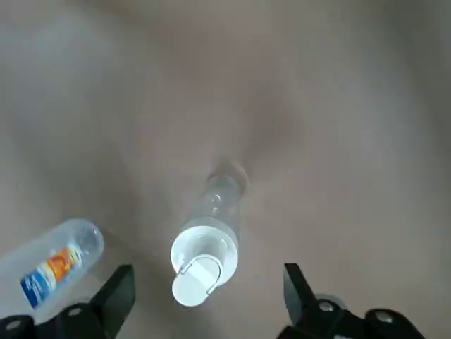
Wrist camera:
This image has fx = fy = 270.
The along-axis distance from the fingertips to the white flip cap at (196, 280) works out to 4.9 centimeters.
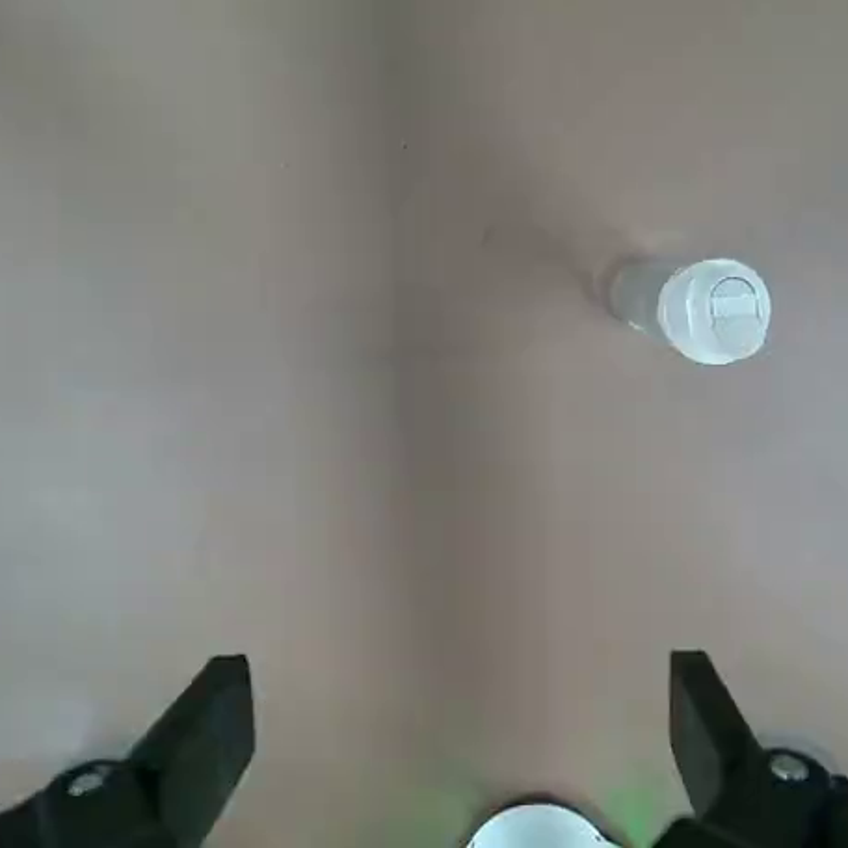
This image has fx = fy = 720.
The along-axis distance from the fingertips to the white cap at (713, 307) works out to 23.9 centimeters.
